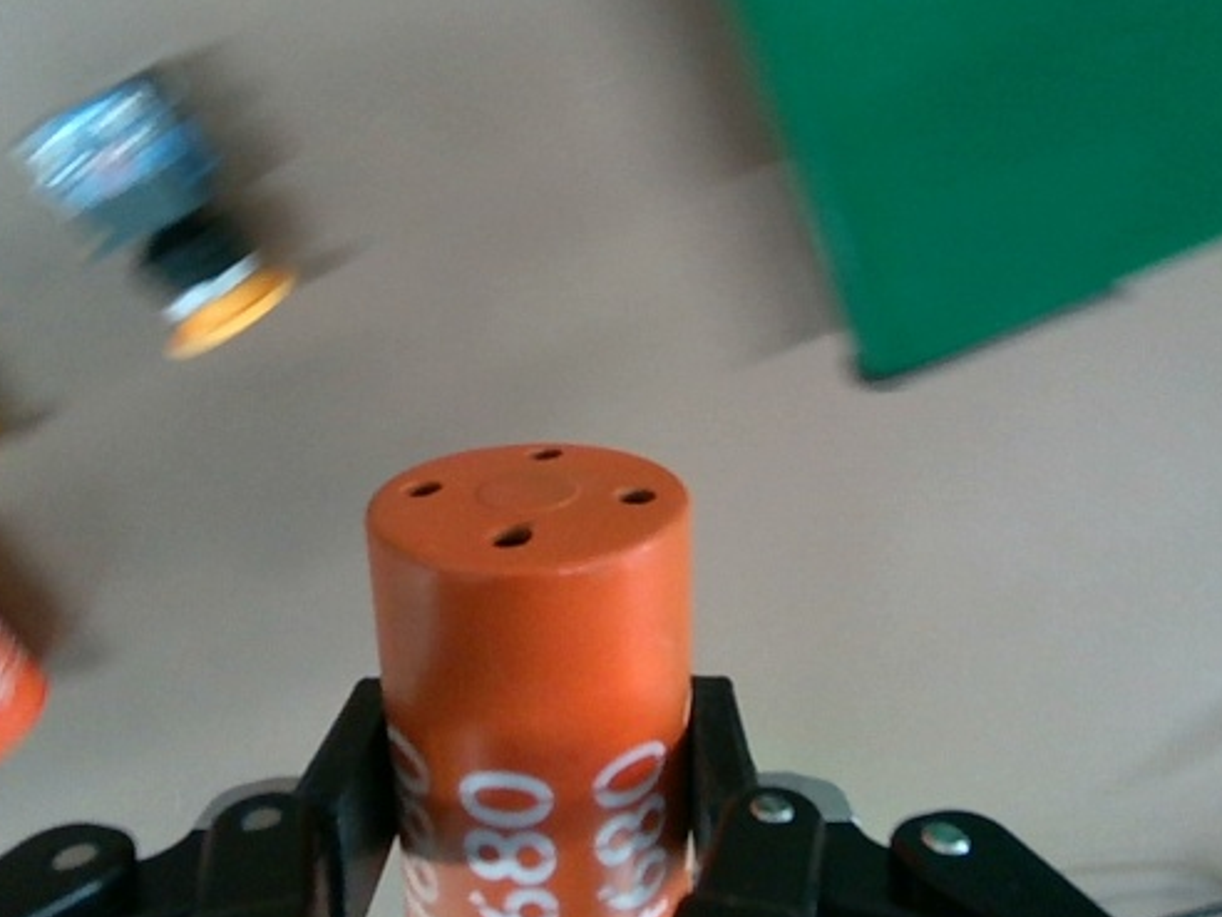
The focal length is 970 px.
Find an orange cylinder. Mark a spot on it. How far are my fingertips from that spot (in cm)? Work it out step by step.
Where the fingertips would meet: at (546, 727), depth: about 16.4 cm
Orange cylinder: at (530, 565), depth: about 11.2 cm
Ahead = object depth - fingertip depth = 11.2 - 16.4 = -5.2 cm
Right of the fingertips: about 0.2 cm
Down from the fingertips: about -3.9 cm
Total distance = sqrt(ahead^2 + right^2 + down^2) = sqrt((-5.2)^2 + 0.2^2 + (-3.9)^2) = 6.5 cm
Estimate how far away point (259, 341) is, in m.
0.334
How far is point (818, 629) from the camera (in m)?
0.438
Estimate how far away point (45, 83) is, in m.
0.284
